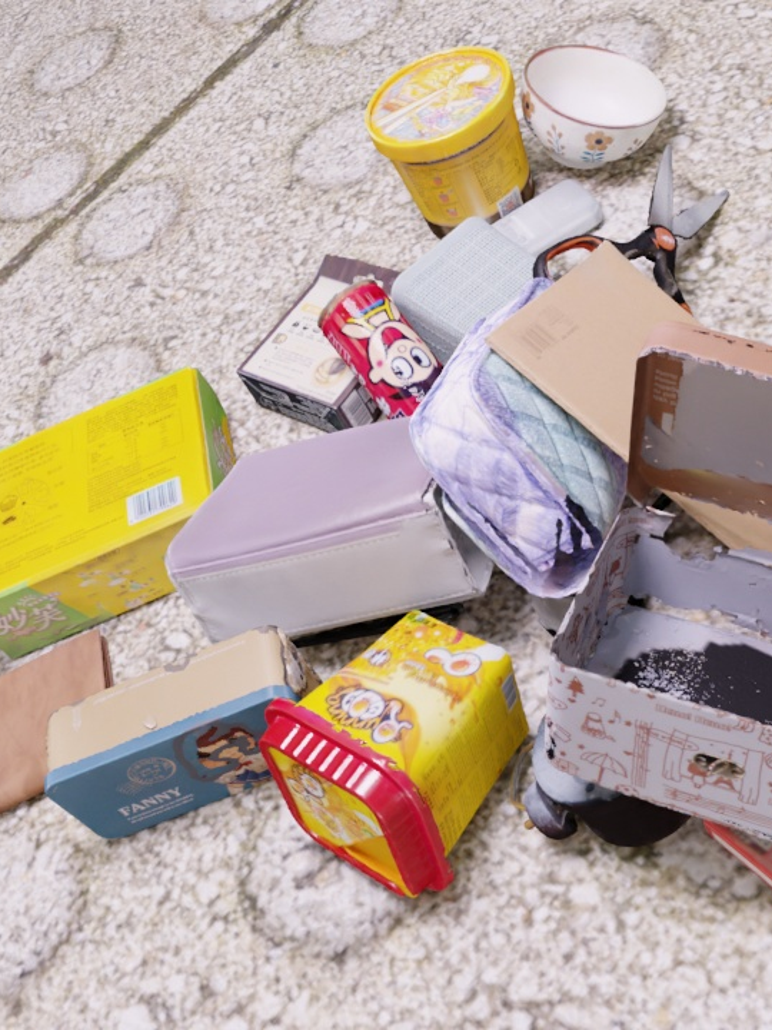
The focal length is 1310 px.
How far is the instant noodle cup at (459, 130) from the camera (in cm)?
104.4
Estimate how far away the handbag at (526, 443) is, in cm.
78.5
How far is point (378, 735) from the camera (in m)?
0.685
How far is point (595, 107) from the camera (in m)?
1.006
